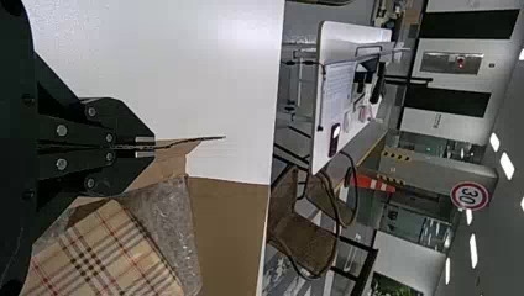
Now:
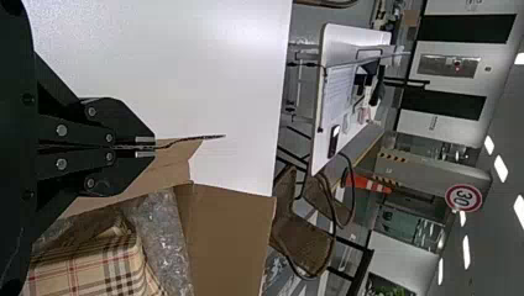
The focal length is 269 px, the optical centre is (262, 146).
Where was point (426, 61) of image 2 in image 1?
[429, 58]
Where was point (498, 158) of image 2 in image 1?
[504, 155]
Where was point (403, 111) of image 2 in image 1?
[406, 109]
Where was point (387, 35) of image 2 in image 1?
[387, 32]
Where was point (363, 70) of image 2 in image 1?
[363, 68]
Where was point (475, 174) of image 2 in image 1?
[480, 172]
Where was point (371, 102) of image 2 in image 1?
[372, 100]
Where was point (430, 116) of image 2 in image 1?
[434, 114]
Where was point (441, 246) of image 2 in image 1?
[448, 245]
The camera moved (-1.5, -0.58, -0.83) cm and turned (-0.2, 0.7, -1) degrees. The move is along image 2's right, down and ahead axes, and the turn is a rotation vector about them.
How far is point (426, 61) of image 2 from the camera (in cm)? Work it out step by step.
Same point in image 1: (429, 58)
Lens distortion: small
Without the rotation = (429, 58) rotated by (0.2, -0.7, 1) degrees = (426, 61)
Parallax in x = 426 − 426 = 0 px, too small to triangulate
Estimated depth ≈ 842.3 cm
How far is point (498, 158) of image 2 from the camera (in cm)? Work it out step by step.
Same point in image 1: (504, 155)
Lens distortion: small
Without the rotation = (504, 155) rotated by (0.2, -0.7, 1) degrees = (498, 158)
Parallax in x = 498 − 498 = 0 px, too small to triangulate
Estimated depth ≈ 615.5 cm
